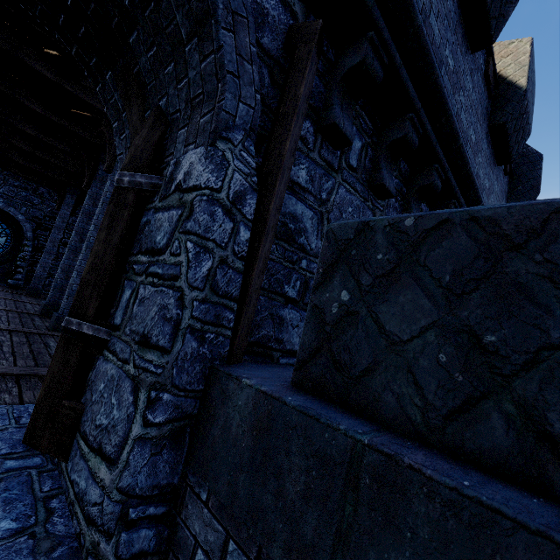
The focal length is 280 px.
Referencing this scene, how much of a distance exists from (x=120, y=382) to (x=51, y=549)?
2.61 ft

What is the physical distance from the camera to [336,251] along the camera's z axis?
1.58 meters

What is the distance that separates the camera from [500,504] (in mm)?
711

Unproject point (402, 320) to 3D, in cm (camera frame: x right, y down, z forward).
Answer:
(54, 18, 123)

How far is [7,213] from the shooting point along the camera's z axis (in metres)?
14.2

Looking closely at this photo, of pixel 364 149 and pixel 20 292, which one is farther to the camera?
pixel 20 292

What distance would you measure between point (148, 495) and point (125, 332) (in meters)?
0.89

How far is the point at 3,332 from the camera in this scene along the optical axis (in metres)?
5.29

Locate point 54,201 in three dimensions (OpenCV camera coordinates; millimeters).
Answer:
(-12234, -4252, 15203)

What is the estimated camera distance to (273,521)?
1077 millimetres

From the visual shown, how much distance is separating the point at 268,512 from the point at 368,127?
3.47 meters

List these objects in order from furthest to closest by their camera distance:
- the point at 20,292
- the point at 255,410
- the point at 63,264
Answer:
the point at 20,292 → the point at 63,264 → the point at 255,410

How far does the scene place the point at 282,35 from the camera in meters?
2.13

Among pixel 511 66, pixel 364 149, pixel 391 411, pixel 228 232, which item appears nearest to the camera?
pixel 391 411

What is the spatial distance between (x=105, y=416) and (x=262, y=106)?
7.48 feet

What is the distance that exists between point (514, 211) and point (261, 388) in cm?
128

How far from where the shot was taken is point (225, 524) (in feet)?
4.06

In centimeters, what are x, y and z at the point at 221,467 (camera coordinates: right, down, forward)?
(-28, 89, 133)

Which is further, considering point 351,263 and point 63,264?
point 63,264

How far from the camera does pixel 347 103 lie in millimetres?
2609

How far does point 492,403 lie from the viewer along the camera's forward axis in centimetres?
96

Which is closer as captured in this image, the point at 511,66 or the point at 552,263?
the point at 552,263

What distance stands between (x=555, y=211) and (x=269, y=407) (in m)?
1.32
